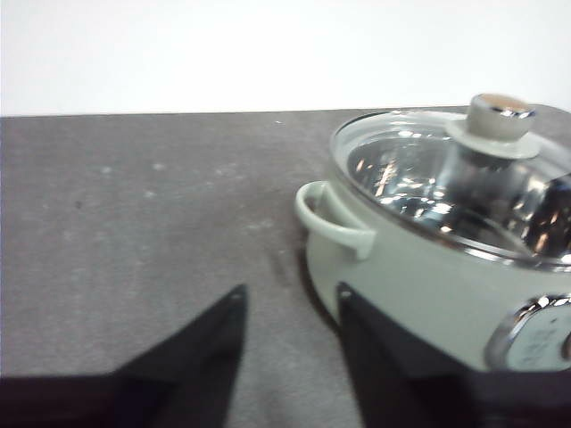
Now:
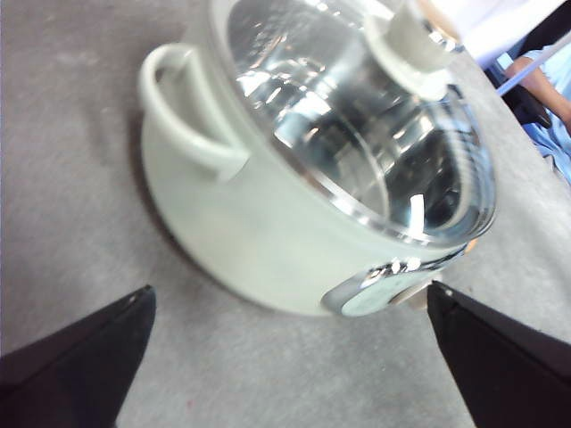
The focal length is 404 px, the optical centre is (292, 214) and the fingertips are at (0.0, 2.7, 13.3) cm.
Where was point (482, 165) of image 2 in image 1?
out of view
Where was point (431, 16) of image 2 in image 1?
[495, 102]
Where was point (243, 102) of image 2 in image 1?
[364, 196]
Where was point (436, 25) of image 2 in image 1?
[503, 105]
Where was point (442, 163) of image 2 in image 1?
[569, 210]
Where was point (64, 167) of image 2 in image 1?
[259, 292]
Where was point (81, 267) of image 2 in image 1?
[277, 359]
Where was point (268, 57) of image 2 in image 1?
[387, 185]
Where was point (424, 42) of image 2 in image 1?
[499, 120]
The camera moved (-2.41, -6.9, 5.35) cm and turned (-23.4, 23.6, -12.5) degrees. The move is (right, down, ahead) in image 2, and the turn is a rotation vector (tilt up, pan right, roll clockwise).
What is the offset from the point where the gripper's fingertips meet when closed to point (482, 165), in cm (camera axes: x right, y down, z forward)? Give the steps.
Same point in image 1: out of view, so can't triangulate
Depth by eye ≈ 31.4 cm
Right of the camera ≈ 14.6 cm
Down from the camera ≈ -3.8 cm
Offset = (right, down, depth) - fingertips = (14.6, -3.8, 31.4) - (0.0, 2.7, 13.3) = (14.6, -6.5, 18.1) cm
Would closing now pinch that exact spot? no
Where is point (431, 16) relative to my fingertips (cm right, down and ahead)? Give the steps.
Same point in image 1: (495, 102)
Lens distortion: small
With the camera's turn undone = (495, 102) rotated by (23.4, -23.6, 12.5) degrees = (370, -44)
Parallax in x = 370 - 431 = -61 px
Pixels from centre = 370 - 292 = 78 px
Depth = (focal length * move right - pixels from centre * move ahead) / parallax = (404 * (-2.41) - 78 * 5.35) / (-61) = (-973.64 - 417.3) / (-61) = -1390.94 / (-61) = 22.8 cm
Right of the camera = (x - centre x) * depth / focal length = (431 - 292) * 22.8 / 404 = 7.8 cm
Down from the camera = (y - centre y) * depth / focal length = (16 - 214) * 22.8 / 404 = -11.2 cm
Offset = (right, down, depth) - fingertips = (7.8, -11.2, 22.8) - (0.0, 2.7, 13.3) = (7.8, -13.9, 9.5) cm
Would closing now pinch that exact spot? no
